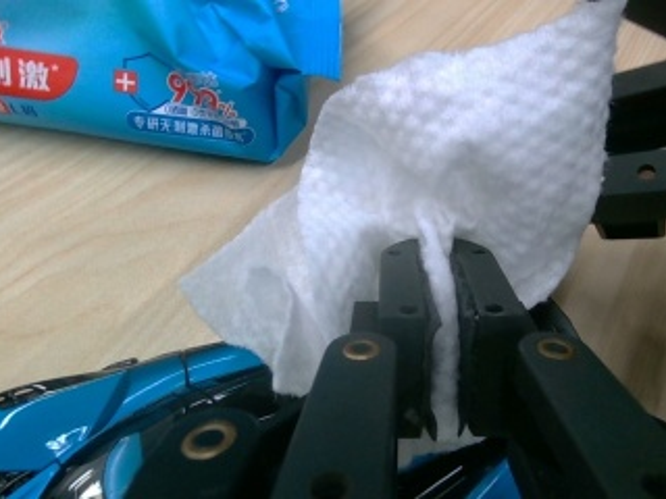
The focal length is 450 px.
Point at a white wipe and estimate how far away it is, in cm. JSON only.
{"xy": [458, 144], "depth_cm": 8.2}
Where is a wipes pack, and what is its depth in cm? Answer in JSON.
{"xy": [169, 73], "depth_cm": 14.0}
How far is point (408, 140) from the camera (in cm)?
8.5
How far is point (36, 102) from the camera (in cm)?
13.7
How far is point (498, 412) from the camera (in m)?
0.072
